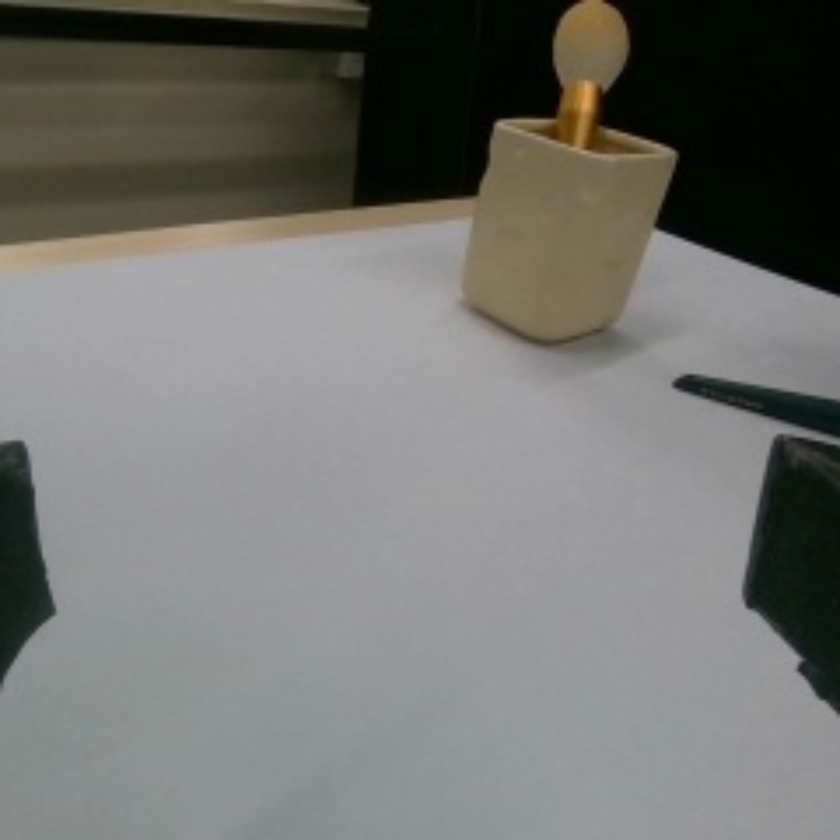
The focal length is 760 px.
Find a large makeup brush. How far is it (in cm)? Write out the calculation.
Position in the image: (582, 75)
Opposite edges: (558, 75), (617, 75)
Span in the image = 617 - 558 = 59 px
Actual span: about 3.4 cm
Depth = focal length * actual span / span in the image = 760 * 3.4 / 59 = 43.8 cm
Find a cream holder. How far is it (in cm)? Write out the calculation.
Position in the image: (568, 204)
Opposite edges: (537, 336), (582, 153)
Span in the image = sqrt((582 - 537)^2 + (336 - 153)^2) = 188 px
Actual span: about 10.0 cm
Depth = focal length * actual span / span in the image = 760 * 10.0 / 188 = 40.4 cm
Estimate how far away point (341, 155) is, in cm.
193.3
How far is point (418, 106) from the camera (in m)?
1.38
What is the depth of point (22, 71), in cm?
139.8
